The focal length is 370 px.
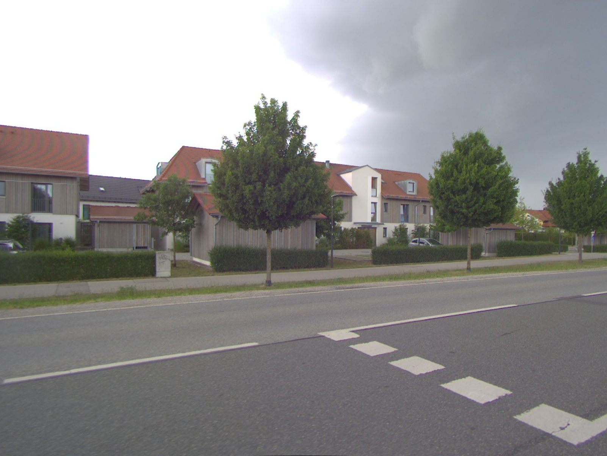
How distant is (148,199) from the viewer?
68.9 ft

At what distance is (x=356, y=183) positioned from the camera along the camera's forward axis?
43397mm

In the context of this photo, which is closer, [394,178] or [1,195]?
[1,195]

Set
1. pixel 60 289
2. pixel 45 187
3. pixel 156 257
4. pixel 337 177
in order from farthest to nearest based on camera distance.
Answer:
pixel 337 177 → pixel 45 187 → pixel 156 257 → pixel 60 289

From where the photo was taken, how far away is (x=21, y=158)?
28.2 meters

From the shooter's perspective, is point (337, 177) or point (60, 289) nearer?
point (60, 289)

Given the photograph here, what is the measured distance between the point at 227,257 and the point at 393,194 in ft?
99.5

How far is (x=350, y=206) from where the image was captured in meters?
43.1

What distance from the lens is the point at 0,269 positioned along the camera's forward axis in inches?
580

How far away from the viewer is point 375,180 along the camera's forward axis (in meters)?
45.0

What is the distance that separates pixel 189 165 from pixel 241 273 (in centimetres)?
2080

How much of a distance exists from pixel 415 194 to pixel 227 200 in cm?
3854

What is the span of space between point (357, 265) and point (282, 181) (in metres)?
10.5

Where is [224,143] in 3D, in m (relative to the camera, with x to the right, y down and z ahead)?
(-2.87, -2.92, 13.55)

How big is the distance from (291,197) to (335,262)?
13275 millimetres

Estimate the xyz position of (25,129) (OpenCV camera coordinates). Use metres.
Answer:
(-23.42, -8.00, 31.72)

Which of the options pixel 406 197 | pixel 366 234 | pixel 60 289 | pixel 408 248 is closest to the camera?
pixel 60 289

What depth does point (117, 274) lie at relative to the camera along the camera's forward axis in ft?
52.7

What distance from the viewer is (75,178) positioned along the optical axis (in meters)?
32.6

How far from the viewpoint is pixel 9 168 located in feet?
87.9

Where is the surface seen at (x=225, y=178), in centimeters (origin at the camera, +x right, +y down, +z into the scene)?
(-262, -159, 1262)

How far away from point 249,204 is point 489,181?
12.5 metres
